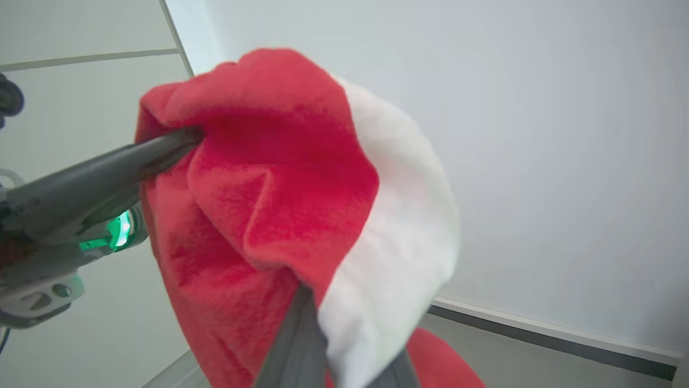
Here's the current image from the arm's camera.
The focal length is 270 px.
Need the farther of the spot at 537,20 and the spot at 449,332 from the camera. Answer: spot at 449,332
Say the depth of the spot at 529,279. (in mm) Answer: 550
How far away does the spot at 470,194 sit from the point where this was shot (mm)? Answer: 550
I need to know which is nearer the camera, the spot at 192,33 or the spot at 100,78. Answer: spot at 100,78
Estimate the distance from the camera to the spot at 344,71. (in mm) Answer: 612
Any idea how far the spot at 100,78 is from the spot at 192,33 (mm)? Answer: 323
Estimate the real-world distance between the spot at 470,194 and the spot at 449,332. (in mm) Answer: 403
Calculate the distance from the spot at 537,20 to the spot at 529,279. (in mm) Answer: 480
